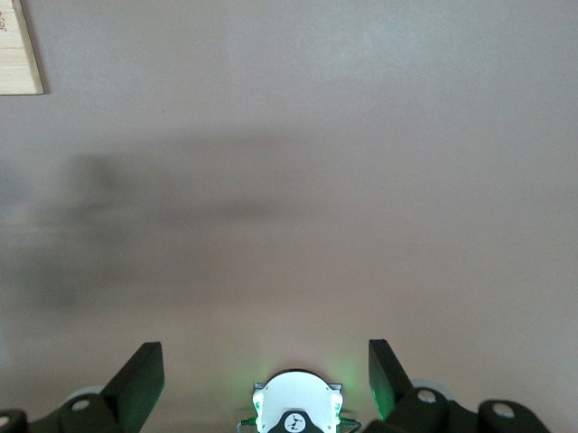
Prompt: Measured from the camera, is the spot at pixel (100, 140) farther than the spot at pixel (487, 16)?
Response: yep

Prompt: Hey, which is nearer the camera, the spot at pixel (548, 54) or the spot at pixel (99, 350)?
Response: The spot at pixel (548, 54).

Prompt: Is the spot at pixel (328, 225) further away from the camera than the spot at pixel (120, 352)?
Response: nope

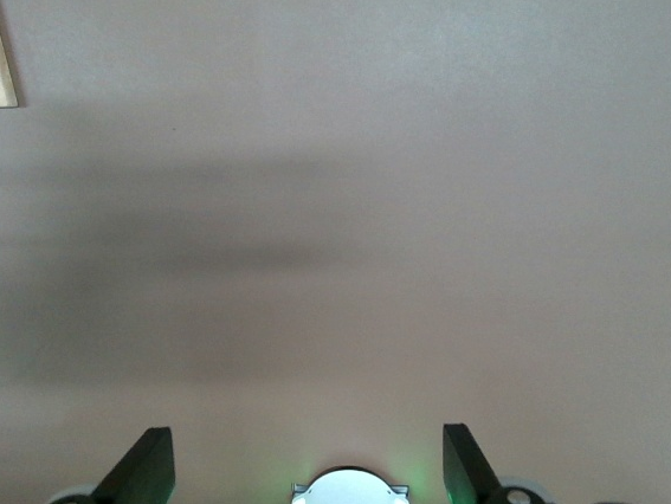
Prompt: Measured from the camera, is the spot at pixel (619, 421) farther than the spot at pixel (60, 118)?
Response: yep

Prompt: Hey, which is nearer the camera, the spot at pixel (92, 341) or the spot at pixel (149, 137)?
Response: The spot at pixel (149, 137).

Prompt: Is the spot at pixel (304, 475) further away from the camera than the spot at pixel (303, 42)?
Response: yep

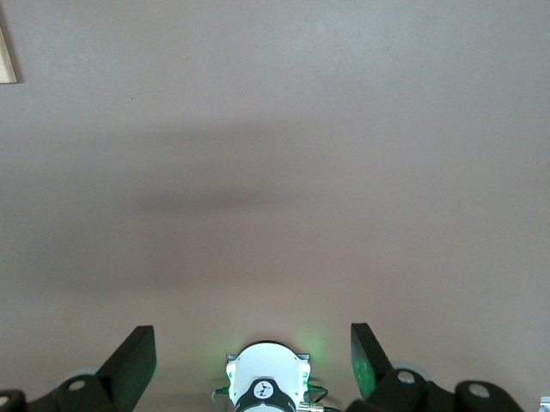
Prompt: Is the spot at pixel (509, 306) further away from the camera than the spot at pixel (430, 132)?
Response: yep

